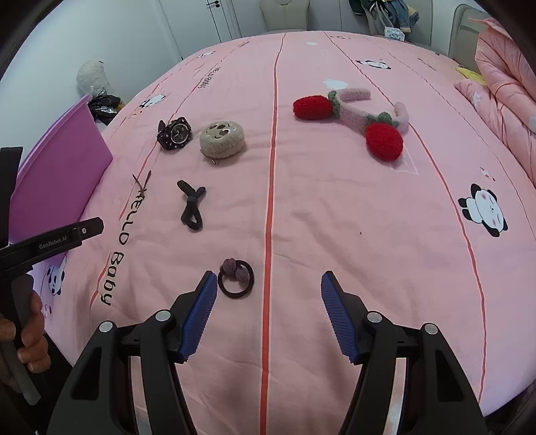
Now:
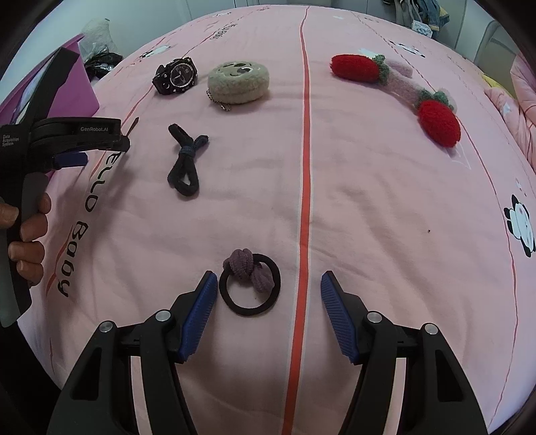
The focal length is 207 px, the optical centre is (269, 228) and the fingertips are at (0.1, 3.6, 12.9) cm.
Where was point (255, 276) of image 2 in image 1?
[237, 273]
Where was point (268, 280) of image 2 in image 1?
[245, 275]
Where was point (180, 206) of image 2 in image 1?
[191, 236]
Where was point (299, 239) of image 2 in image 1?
[265, 248]
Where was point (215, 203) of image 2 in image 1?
[213, 232]
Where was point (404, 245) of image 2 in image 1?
[340, 245]
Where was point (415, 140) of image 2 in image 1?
[360, 162]
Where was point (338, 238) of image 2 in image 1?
[291, 246]
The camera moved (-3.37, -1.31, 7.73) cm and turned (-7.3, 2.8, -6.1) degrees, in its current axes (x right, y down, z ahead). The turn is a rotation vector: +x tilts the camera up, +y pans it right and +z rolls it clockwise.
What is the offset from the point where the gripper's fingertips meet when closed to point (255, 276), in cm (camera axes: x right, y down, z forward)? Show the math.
In image 1: (237, 273)
Lens distortion: small
With the camera's turn undone = (237, 273) rotated by (7.3, -2.8, 6.1) degrees = (224, 242)
Shift in y = 242 − 276 = -34 px
Pixels from centre = 242 − 228 = 14 px
Depth = (focal length × move down − pixels from centre × move ahead) / shift = (207 × (-1.31) − 14 × 7.73) / (-34) = (-271.17 − 108.22) / (-34) = -379.39 / (-34) = 11.2 cm
Right of the camera = (x − centre x) × depth / focal length = (255 − 269) × 11.2 / 207 = -0.8 cm
Down from the camera = (y − centre y) × depth / focal length = (276 − 228) × 11.2 / 207 = 2.6 cm
From the fingertips = (right, down, depth) − fingertips = (-0.8, 2.6, 11.2) − (0.1, 3.6, 12.9) = (-0.9, -1.0, -1.7) cm
Would closing now pinch that exact spot? maybe
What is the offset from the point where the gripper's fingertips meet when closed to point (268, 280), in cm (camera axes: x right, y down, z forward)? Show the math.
In image 1: (245, 275)
Lens distortion: small
With the camera's turn undone = (245, 275) rotated by (7.3, -2.8, 6.1) degrees = (232, 245)
Shift in x = 232 − 268 = -36 px
Pixels from centre = 232 − 269 = -37 px
Depth = (focal length × move right − pixels from centre × move ahead) / shift = (207 × (-3.37) − (-37) × 7.73) / (-36) = (-697.59 − (-286.01)) / (-36) = -411.58 / (-36) = 11.4 cm
Right of the camera = (x − centre x) × depth / focal length = (268 − 269) × 11.4 / 207 = -0.1 cm
Down from the camera = (y − centre y) × depth / focal length = (280 − 228) × 11.4 / 207 = 2.9 cm
From the fingertips = (right, down, depth) − fingertips = (-0.1, 2.9, 11.4) − (0.1, 3.6, 12.9) = (-0.2, -0.7, -1.5) cm
Would closing now pinch that exact spot? maybe
